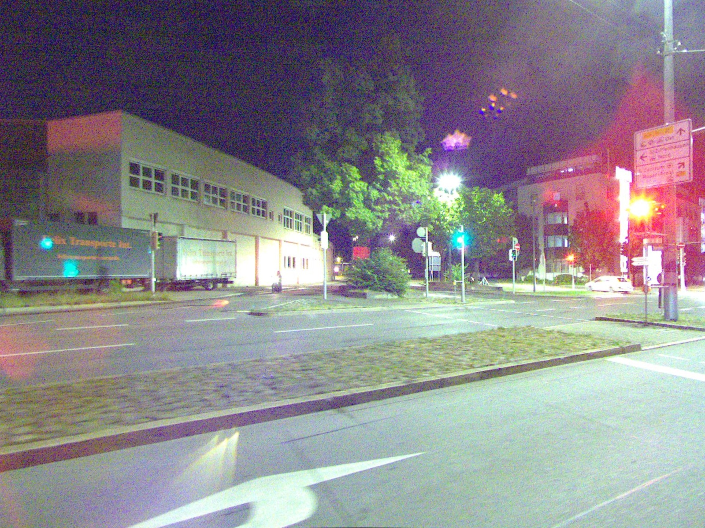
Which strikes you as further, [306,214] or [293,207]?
[306,214]

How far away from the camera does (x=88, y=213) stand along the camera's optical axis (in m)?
29.9

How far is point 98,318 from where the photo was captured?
1207 centimetres

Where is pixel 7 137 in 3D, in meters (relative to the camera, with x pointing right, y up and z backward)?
(-26.00, 9.17, -33.40)

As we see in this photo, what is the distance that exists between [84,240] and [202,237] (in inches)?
342

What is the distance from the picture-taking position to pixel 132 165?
109ft

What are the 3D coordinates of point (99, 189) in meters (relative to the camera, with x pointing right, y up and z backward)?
(-16.88, 4.77, -29.50)

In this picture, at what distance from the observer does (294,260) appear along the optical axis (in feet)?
182

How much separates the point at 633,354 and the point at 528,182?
71.2 metres

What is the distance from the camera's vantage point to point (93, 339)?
8656 mm

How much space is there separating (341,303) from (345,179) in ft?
28.8

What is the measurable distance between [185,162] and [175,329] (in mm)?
27635

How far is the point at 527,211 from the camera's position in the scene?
239 ft

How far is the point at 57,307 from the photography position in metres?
16.0

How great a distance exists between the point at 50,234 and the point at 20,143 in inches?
591

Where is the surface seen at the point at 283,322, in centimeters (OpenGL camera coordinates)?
(-184, -151, -1172)

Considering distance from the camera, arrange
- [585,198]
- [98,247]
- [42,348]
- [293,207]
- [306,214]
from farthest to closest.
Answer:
[585,198] → [306,214] → [293,207] → [98,247] → [42,348]

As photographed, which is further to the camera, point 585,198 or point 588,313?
point 585,198

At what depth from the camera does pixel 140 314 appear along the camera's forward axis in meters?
13.2

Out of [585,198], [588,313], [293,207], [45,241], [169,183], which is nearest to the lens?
[588,313]

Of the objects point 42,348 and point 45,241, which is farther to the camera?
point 45,241

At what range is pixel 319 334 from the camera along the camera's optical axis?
9552 millimetres

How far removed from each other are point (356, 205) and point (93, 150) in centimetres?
1936
